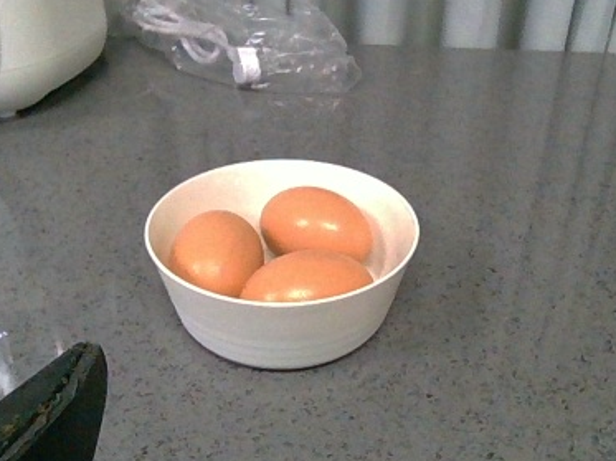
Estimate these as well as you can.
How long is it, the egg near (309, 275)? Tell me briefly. About 4.8 centimeters, I think.
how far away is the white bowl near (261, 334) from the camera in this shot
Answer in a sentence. That's 25.1 centimeters.
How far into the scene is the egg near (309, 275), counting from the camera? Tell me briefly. Around 25.9 centimeters.
